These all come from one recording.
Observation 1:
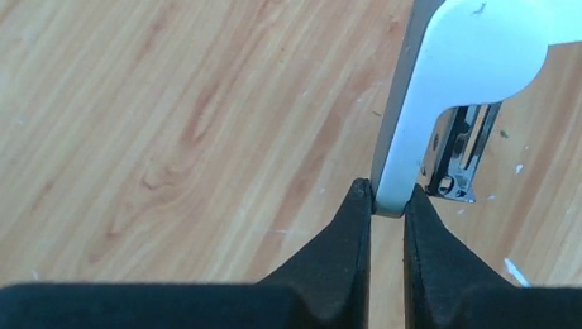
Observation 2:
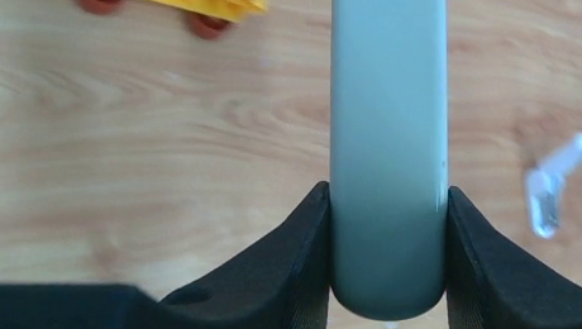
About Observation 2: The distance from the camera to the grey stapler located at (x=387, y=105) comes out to 12 cm.
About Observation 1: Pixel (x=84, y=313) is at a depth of 4 cm.
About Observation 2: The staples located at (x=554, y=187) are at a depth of 50 cm.
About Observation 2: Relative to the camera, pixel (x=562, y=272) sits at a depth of 53 cm.
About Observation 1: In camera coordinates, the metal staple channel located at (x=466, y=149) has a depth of 13 cm.
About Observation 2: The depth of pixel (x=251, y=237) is 38 cm.
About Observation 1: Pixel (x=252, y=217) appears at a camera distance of 38 cm.
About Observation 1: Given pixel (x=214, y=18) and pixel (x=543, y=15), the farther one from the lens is pixel (x=214, y=18).
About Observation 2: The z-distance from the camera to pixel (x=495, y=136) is 49 cm.
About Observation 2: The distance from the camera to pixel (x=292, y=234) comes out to 11 cm.
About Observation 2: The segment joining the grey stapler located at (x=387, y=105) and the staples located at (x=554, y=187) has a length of 44 cm.
